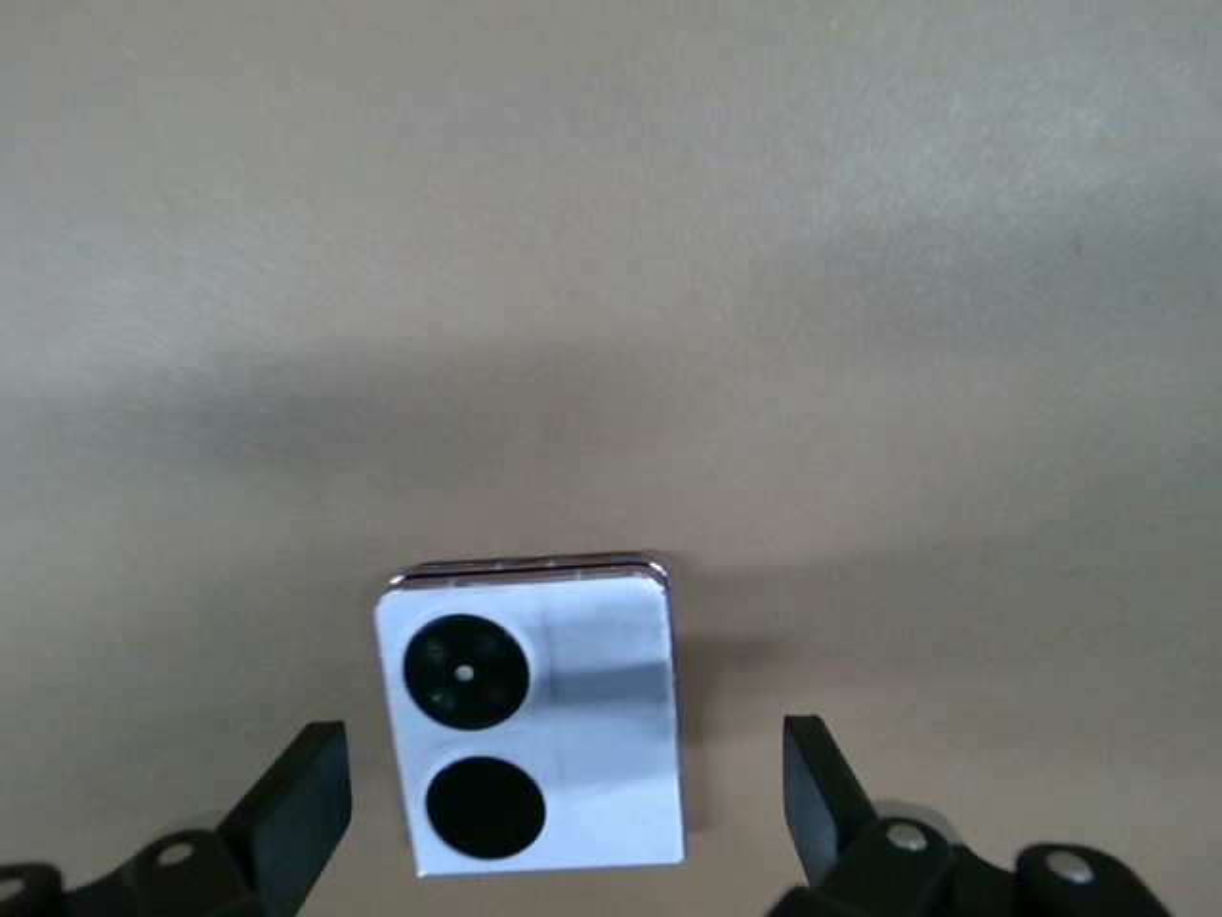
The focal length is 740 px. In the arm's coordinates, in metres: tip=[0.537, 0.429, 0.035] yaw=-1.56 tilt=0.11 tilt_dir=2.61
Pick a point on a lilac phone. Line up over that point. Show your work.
Lilac phone: at (531, 717)
Spot straight below the gripper: (574, 691)
Gap right in the picture ≈ -0.011 m
Gap up in the picture ≈ -0.008 m
Picture right, in the arm's axes = (cos(yaw), sin(yaw)) = (cos(-1.56), sin(-1.56)) = (0.011, -1.000)
Picture up, in the arm's axes = (-sin(yaw), cos(yaw)) = (1.000, 0.011)
Move = gap right × picture right + gap up × picture up = -0.011 × (0.011, -1.000) + (-0.008) × (1.000, 0.011) = (-0.008, 0.011) m
Target = tip + move = (0.537, 0.429) + (-0.008, 0.011) = (0.529, 0.440) m
Length of the move = √((-0.008)² + 0.011²) = 0.014 m
Lined up before the move (within 0.02 m)? 0.014 < 0.02, so yes
